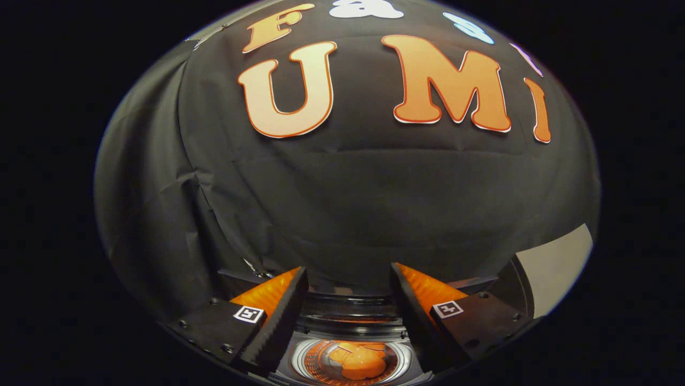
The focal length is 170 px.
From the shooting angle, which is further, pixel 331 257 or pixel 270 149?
pixel 331 257

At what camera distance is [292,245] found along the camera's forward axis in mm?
619

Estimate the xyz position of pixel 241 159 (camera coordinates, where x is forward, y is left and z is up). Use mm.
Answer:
(493, 359, 140)

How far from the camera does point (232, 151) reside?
48.1cm

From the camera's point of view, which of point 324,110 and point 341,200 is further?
point 341,200

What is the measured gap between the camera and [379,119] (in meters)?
0.377

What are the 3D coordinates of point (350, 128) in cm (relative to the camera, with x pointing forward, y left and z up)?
(40.1, -0.7, 19.0)

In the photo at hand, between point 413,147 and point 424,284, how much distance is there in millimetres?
375

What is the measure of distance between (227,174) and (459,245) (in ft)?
2.837

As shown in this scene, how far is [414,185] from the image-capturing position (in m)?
0.436

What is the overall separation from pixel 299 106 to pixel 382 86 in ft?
0.726

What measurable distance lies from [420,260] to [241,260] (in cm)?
72.2

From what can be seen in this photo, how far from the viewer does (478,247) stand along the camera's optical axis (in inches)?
18.73

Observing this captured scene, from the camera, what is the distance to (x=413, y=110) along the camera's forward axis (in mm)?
346

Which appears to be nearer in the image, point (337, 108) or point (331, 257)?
point (337, 108)

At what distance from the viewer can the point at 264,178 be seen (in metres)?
0.515

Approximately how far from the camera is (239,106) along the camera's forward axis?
1.342 feet

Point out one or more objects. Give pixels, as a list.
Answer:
- washing machine (350, 314)
- pale flat panel (556, 265)
